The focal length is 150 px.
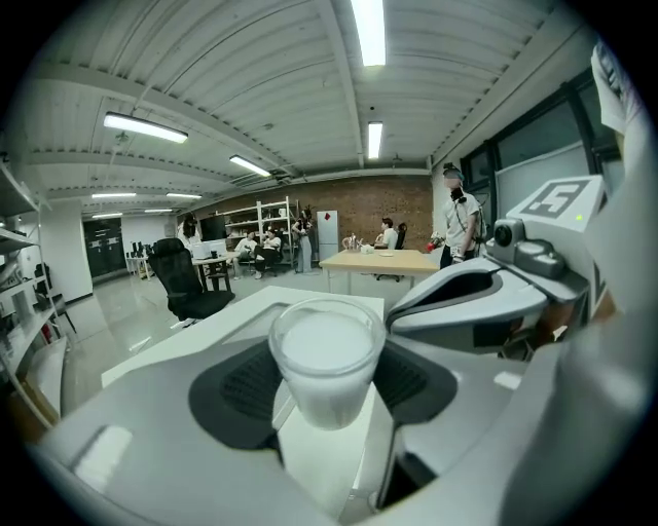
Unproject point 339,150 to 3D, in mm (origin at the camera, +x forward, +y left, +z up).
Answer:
(2883, -233, 2389)

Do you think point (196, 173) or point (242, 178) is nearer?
point (196, 173)

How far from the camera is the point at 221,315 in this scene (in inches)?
18.71

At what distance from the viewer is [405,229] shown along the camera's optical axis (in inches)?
102.96

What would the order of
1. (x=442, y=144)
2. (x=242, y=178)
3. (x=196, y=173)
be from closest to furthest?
(x=442, y=144) < (x=196, y=173) < (x=242, y=178)

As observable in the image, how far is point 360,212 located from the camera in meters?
3.865

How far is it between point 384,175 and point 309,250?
2.671 metres

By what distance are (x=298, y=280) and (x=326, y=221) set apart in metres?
1.543

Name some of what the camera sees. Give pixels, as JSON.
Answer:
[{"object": "cup", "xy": [325, 360]}]

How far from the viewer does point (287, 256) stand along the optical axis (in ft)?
13.478

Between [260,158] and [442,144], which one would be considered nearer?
[442,144]

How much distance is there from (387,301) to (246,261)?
10.563ft

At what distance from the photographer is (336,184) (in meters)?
3.858

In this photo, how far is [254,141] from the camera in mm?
2208

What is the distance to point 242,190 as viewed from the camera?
14.901ft

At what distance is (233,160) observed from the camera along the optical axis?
2201 millimetres

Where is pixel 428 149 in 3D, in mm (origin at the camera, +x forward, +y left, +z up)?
(2525, -2108, 2402)

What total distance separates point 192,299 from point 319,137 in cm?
308.4
